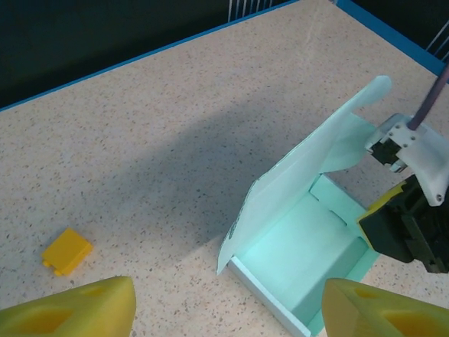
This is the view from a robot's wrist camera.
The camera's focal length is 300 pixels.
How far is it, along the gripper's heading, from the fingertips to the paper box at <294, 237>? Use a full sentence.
Moving straight along its axis, the tool tip reaches the level of the paper box at <294, 237> after 22.1 centimeters.
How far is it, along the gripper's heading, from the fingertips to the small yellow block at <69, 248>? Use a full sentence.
Moving straight along its axis, the tool tip reaches the level of the small yellow block at <69, 248> after 17.2 centimeters.
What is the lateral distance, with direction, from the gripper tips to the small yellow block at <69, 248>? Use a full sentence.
The side-to-side move that centers the gripper on the small yellow block at <69, 248> is 16.4 centimeters left.
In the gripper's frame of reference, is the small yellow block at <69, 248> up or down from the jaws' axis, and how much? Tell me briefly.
Shift 12.7 centimeters down.
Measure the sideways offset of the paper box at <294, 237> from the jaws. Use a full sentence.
To line the gripper up with the paper box at <294, 237>, it needs to move 7.9 centimeters right.
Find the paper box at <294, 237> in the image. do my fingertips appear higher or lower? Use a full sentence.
The fingertips are lower in the image.
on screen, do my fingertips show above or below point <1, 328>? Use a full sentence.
In the shot, the fingertips are above point <1, 328>.
